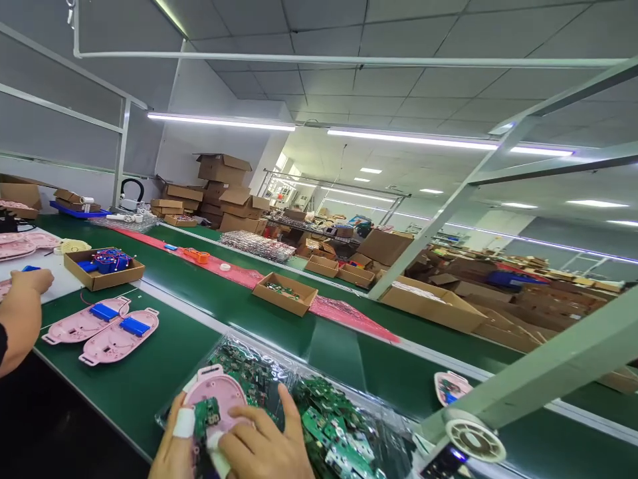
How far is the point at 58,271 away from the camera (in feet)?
1.352

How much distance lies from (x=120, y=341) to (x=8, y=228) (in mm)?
865

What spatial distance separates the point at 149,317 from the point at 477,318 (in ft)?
4.809

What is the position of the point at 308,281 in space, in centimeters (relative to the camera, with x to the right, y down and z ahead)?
(-6.4, 34.8, 140.9)

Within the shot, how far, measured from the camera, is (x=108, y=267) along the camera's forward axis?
0.495m

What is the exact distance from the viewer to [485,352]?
5.461 ft

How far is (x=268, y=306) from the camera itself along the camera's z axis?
0.821 m

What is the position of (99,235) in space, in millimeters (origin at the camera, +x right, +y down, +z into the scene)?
(-1455, -46, 1000)

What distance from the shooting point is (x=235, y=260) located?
56.57 inches

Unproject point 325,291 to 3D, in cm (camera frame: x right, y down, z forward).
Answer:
(2.9, 42.3, 142.5)

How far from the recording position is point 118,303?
40.8 cm

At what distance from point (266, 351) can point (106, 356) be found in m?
0.375

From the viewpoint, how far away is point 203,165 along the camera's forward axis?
2.668 meters

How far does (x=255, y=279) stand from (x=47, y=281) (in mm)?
738

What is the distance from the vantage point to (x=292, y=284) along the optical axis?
3.239 ft

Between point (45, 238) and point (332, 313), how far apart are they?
1.269m

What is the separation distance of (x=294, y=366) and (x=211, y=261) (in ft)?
2.064

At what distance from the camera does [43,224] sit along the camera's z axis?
2.548 ft
